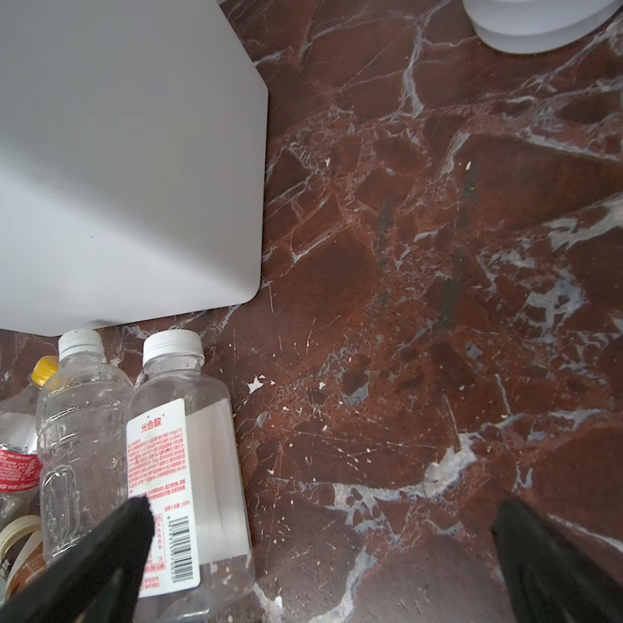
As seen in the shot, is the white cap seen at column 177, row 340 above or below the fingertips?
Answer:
Above
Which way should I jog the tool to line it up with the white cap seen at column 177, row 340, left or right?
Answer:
Left
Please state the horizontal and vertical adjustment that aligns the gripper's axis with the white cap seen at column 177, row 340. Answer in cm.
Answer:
Left by 9.5 centimetres; down by 3.7 centimetres
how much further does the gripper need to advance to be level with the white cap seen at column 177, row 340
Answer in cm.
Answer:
~14.8 centimetres
